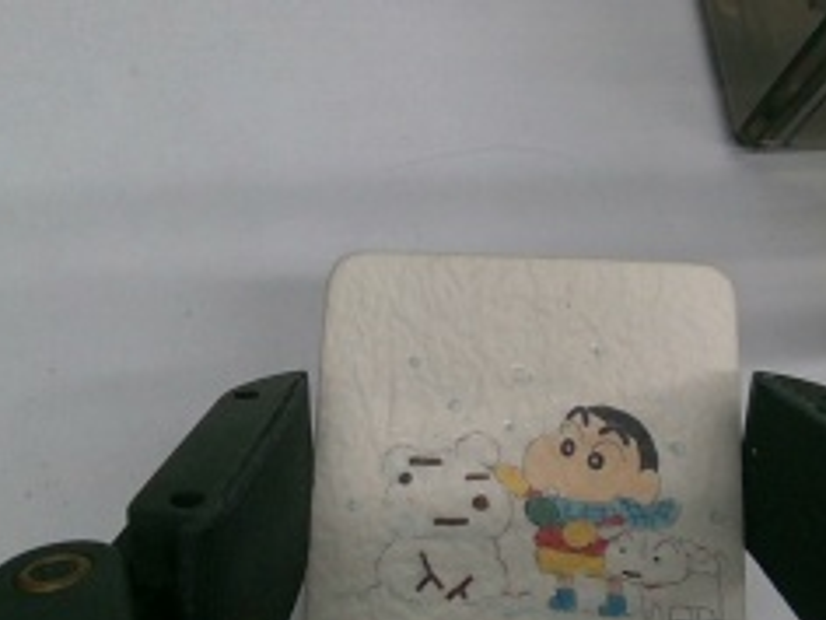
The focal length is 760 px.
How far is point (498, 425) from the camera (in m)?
0.093
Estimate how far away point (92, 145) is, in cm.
14.7
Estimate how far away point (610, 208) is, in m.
0.161
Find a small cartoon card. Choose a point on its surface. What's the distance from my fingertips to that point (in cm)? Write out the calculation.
Where the fingertips would meet: pixel (544, 434), depth: about 11.2 cm
Small cartoon card: pixel (530, 516), depth: about 9.0 cm
Ahead = object depth - fingertip depth = 9.0 - 11.2 = -2.2 cm
Right of the fingertips: about -0.3 cm
Down from the fingertips: about 0.9 cm
Distance = sqrt(ahead^2 + right^2 + down^2) = sqrt((-2.2)^2 + (-0.3)^2 + 0.9^2) = 2.4 cm
